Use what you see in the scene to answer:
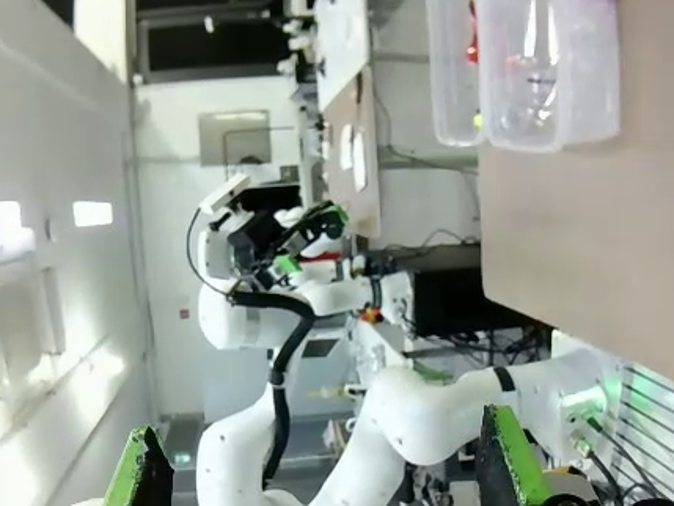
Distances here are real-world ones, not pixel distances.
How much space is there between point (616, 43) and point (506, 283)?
498 mm

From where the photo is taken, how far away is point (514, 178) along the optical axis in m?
0.932

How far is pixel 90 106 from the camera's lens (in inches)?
174.91

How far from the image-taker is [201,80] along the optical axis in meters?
5.449

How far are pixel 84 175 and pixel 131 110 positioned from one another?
1354mm

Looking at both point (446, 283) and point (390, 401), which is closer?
point (390, 401)

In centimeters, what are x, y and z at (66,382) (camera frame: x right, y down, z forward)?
(-187.6, 88.5, 360.5)

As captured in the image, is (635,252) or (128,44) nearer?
(635,252)

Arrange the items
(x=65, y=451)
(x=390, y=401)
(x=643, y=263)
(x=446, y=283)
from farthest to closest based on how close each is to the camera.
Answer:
1. (x=65, y=451)
2. (x=446, y=283)
3. (x=390, y=401)
4. (x=643, y=263)

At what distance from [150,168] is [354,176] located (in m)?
3.868

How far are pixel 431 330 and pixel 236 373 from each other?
4.241 metres

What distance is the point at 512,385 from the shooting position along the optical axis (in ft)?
2.934

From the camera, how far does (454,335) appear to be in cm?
206.9

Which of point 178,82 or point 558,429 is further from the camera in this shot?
point 178,82

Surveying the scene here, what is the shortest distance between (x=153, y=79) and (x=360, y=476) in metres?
5.313

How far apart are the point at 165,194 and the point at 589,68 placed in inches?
210.22

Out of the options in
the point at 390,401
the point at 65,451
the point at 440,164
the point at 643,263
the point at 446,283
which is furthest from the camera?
the point at 65,451

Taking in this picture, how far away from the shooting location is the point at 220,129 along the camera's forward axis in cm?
554.9

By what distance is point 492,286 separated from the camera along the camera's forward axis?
41.44 inches

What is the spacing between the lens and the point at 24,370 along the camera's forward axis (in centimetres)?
306.1

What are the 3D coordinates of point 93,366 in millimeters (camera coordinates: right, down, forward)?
(-1883, 867, 4098)

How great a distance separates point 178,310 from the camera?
5.723 metres

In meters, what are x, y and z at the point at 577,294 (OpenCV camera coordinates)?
(0.339, 0.054, 0.758)
